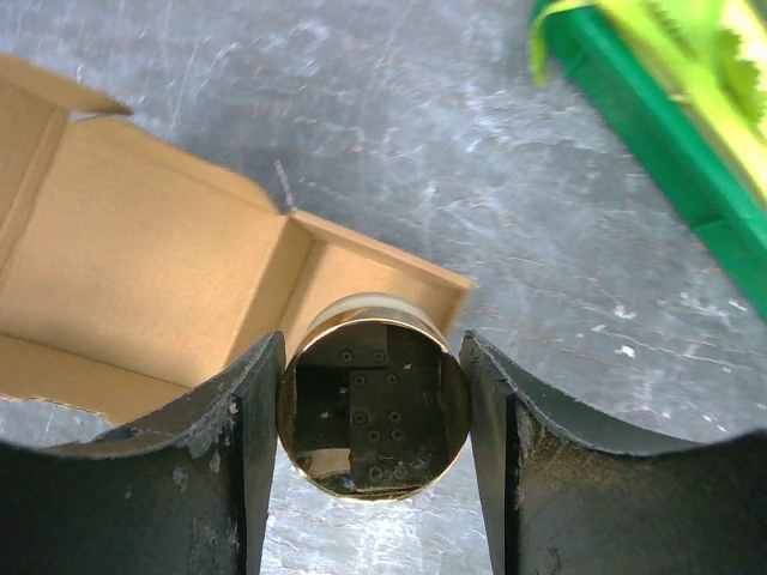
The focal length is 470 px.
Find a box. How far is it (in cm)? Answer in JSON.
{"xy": [150, 262], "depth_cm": 22.5}
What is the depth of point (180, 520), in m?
0.067
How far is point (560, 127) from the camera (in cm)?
30.4
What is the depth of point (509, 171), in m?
0.303
